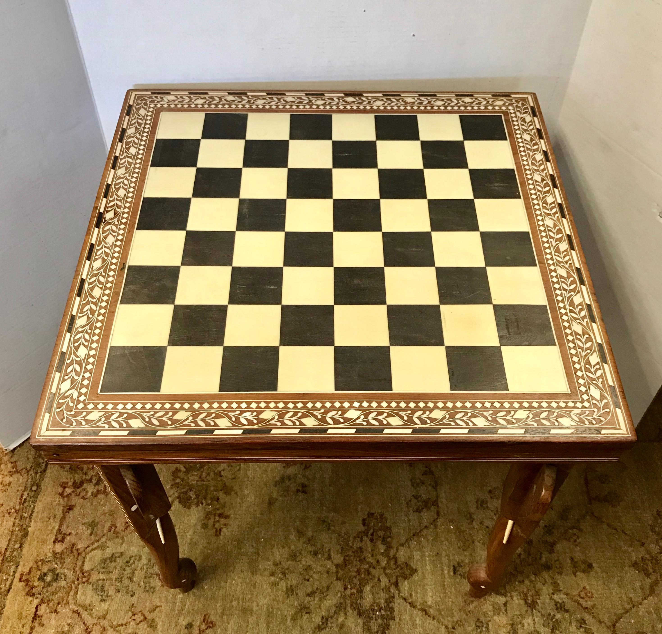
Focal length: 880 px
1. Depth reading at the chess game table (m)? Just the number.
0.902
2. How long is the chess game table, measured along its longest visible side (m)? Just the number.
0.545
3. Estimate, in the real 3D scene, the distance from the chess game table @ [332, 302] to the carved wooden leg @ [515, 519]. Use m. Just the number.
0.301
